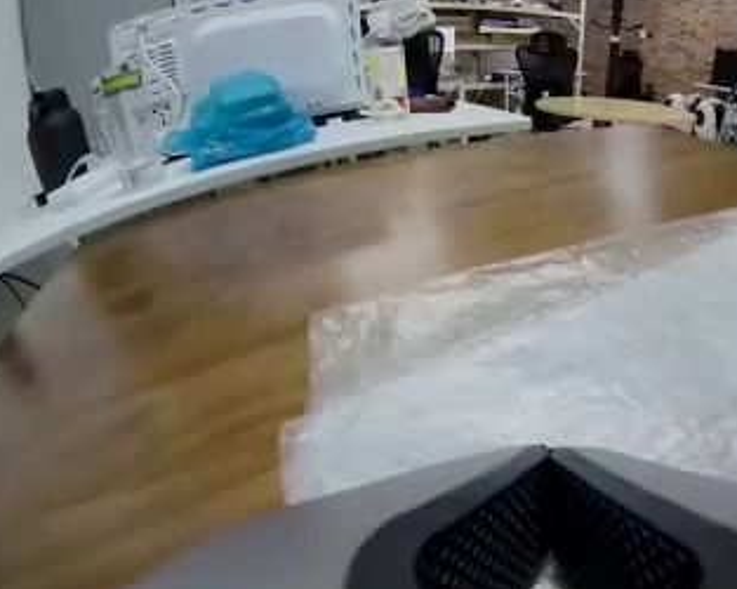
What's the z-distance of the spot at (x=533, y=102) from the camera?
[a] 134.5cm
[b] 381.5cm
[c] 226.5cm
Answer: c
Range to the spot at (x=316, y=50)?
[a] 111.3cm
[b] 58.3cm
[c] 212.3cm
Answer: b
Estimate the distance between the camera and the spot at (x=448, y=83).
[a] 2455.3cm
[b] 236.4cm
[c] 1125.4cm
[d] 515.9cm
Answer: b
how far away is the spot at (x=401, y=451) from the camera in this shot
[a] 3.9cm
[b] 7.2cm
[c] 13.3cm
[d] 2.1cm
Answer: c
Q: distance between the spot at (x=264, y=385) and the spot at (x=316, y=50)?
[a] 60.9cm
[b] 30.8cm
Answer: a
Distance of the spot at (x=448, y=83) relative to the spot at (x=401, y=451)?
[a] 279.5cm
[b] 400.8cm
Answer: a
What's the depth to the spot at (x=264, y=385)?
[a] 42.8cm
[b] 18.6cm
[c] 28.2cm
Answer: b
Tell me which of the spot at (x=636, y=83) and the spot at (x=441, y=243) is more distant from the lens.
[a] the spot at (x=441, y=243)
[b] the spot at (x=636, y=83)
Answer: b
